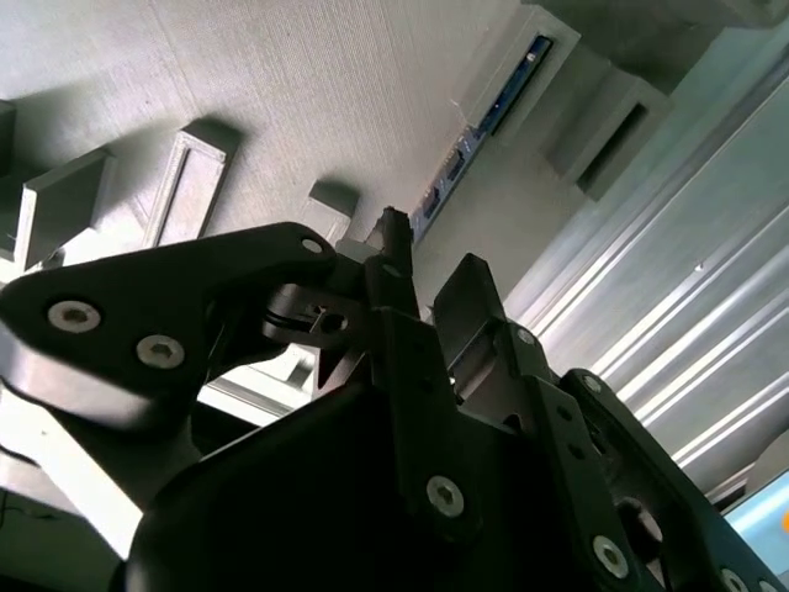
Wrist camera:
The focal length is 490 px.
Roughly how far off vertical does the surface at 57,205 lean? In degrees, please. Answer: 2°
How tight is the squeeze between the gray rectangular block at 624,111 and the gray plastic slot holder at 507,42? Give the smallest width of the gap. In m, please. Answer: 0.020 meters
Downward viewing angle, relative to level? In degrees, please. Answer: 58°
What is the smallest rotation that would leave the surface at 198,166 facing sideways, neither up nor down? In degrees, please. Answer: 84°
